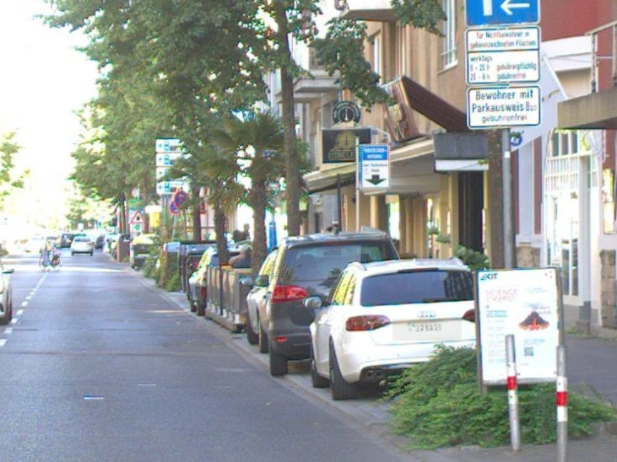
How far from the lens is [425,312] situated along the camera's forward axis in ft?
95.0

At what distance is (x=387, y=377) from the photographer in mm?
29081

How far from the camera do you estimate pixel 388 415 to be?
27917mm

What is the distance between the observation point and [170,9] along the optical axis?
4634cm

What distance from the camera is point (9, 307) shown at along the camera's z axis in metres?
55.4

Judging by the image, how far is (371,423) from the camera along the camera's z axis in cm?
2719

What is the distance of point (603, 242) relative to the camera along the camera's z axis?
43324 mm

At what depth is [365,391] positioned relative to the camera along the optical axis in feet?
97.3
